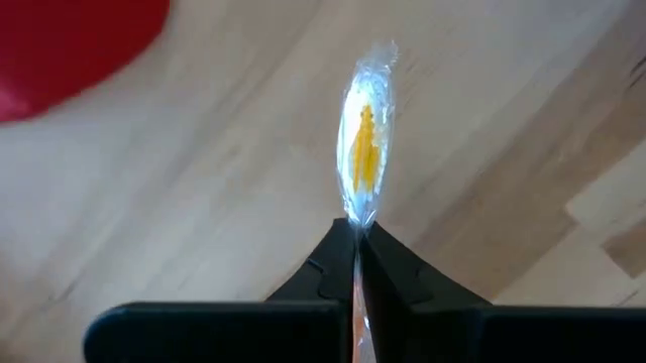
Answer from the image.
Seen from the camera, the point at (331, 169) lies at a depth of eleven centimetres.
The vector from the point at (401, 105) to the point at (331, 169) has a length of three centimetres.
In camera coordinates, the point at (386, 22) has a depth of ten centimetres.
